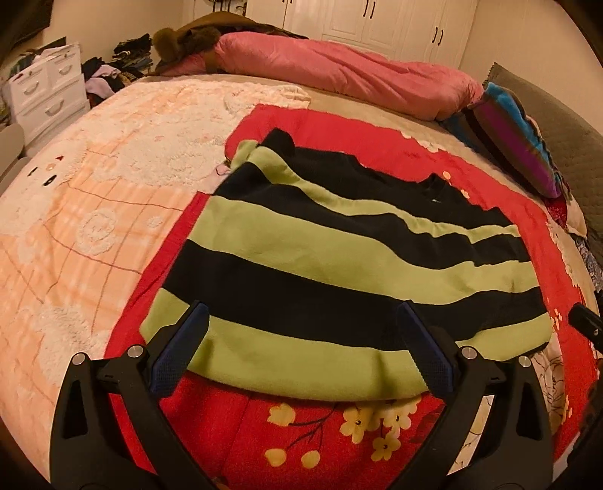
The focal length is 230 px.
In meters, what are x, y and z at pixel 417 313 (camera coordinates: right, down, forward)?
(0.053, 0.033, 0.093)

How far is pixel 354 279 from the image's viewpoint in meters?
0.152

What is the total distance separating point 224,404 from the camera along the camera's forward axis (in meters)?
0.107

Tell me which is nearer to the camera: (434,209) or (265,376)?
(265,376)

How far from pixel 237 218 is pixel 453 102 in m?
0.822

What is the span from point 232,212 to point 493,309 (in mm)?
229

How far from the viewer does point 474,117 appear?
527 millimetres

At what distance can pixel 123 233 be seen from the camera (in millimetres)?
181

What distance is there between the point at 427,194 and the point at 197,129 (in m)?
0.368

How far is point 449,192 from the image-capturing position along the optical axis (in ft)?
0.947

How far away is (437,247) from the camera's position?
205 mm

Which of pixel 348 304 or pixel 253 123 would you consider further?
pixel 253 123

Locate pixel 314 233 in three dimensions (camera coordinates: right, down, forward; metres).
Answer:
(0.009, -0.005, 0.164)

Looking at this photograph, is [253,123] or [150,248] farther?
[253,123]

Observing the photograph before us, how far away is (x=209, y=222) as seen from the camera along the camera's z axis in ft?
0.512

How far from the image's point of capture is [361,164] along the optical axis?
0.285 m

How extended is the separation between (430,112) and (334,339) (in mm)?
782
